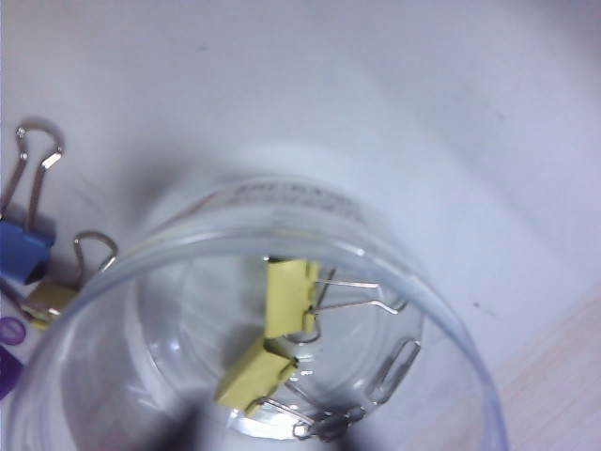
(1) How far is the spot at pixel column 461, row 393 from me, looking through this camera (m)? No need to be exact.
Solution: 0.15
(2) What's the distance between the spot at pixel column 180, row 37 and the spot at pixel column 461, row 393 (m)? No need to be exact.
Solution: 0.15
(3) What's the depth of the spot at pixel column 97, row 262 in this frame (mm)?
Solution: 142
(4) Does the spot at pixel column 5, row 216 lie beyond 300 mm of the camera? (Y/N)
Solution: N.
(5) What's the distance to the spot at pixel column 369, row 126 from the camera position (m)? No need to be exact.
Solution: 0.13
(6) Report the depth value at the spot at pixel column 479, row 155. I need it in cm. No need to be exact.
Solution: 13
